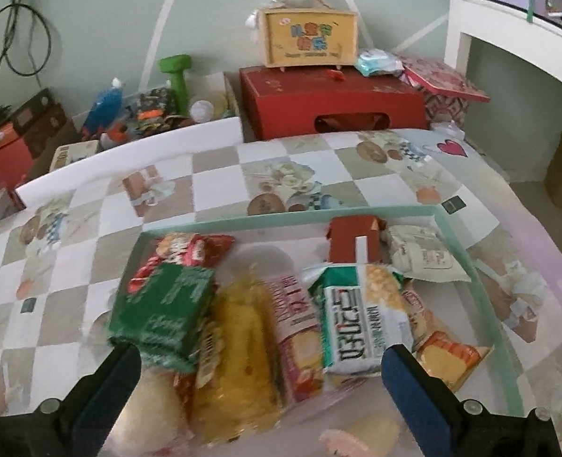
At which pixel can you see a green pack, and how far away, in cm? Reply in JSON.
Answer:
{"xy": [164, 309], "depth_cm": 14.3}

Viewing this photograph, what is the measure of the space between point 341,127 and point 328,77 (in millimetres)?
129

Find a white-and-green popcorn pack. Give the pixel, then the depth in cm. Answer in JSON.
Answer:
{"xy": [362, 314], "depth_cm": 14.7}

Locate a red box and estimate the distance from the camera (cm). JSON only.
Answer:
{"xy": [353, 239], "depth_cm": 22.8}

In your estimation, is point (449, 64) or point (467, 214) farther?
point (449, 64)

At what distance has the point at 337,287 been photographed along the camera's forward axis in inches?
6.16

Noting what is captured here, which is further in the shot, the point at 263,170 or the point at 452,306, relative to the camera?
the point at 263,170

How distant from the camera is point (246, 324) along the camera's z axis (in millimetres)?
162

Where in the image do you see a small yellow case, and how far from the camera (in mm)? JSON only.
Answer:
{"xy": [310, 36], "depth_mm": 506}

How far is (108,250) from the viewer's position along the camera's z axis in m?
0.276

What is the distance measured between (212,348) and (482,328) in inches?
7.93

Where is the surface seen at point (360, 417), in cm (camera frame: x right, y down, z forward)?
(5.5, 12.2, 15.6)

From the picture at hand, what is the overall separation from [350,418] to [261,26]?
0.623 meters

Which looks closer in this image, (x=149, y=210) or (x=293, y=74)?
(x=149, y=210)

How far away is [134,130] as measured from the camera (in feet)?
1.611

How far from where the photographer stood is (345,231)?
0.238 m

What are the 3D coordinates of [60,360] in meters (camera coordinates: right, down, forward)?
(-0.200, 0.115, 0.186)

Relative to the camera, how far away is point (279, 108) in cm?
44.8

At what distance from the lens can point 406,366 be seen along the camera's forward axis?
0.083m

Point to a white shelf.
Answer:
[536,31]

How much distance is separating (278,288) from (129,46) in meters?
0.652

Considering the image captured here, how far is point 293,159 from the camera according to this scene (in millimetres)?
360

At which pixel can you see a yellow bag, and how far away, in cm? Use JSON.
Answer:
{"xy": [240, 371], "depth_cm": 14.0}
